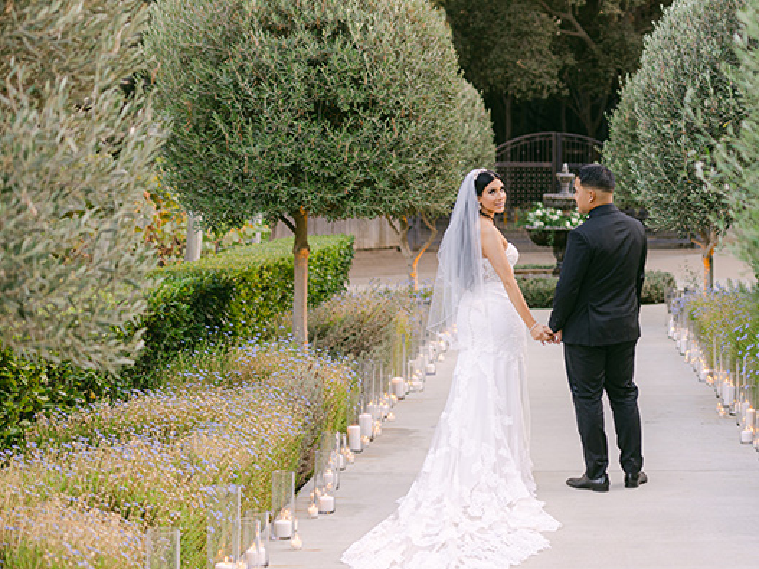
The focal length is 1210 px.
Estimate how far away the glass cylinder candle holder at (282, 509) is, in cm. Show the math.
Edges: (284, 470), (284, 539)
Real size ≈ 39.3 cm
Apparent size = 539 - 470 = 69 px
Depth = focal length · real size / apparent size = 1210 · 39.3 / 69 = 689.2 cm
